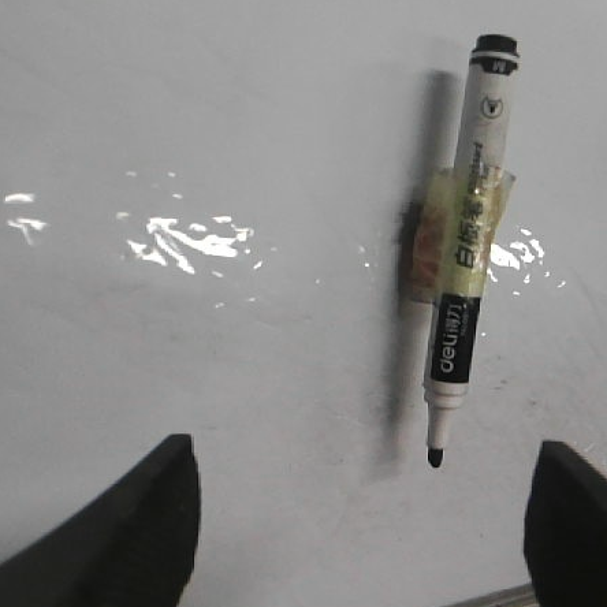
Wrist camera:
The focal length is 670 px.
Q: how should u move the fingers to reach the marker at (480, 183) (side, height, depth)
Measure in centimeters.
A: 3.7cm to the right, 3.0cm up, 11.3cm forward
